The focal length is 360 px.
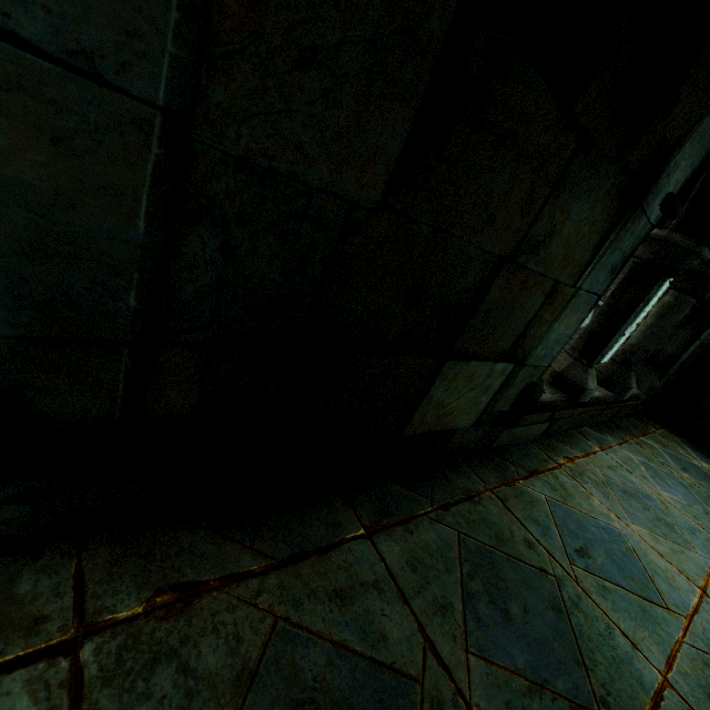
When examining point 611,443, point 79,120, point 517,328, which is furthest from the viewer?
point 611,443

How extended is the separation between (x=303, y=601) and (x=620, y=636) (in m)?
1.32

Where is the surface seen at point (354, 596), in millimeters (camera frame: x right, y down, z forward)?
(-2, 767, 1128)

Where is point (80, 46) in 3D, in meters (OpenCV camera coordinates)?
(-0.36, -0.41, 0.47)

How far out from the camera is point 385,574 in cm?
124

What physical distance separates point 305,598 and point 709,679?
1.68 m

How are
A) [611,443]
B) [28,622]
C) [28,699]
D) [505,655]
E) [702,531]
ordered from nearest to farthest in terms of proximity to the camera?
[28,699], [28,622], [505,655], [702,531], [611,443]

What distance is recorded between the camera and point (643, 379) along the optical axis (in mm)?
3771

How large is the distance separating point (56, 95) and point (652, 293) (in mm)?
3024

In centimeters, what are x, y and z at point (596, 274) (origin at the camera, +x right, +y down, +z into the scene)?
(110, -37, 162)

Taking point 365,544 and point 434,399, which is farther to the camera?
point 434,399

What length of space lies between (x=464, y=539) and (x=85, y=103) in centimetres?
175

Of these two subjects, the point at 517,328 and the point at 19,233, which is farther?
the point at 517,328

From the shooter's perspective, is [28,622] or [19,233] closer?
[19,233]

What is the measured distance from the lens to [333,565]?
1188mm

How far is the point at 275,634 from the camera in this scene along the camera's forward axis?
96cm

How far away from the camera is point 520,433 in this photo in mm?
2414

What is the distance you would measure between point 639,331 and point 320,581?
11.3 feet

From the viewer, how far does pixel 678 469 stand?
3314 mm

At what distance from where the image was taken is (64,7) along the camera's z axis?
1.46ft

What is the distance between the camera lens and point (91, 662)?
778 millimetres

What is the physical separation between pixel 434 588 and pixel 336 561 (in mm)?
373

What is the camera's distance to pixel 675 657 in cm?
143
